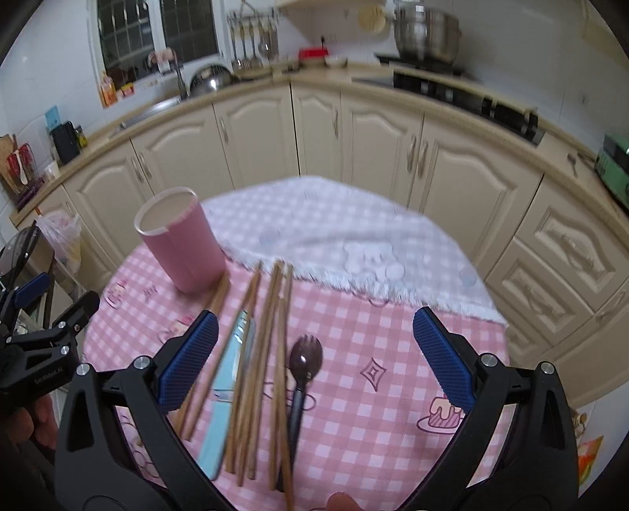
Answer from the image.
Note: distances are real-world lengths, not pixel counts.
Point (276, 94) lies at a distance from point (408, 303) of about 123.7 cm.
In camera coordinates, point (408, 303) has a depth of 25.3 cm.
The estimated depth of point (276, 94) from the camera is 109.9 cm.
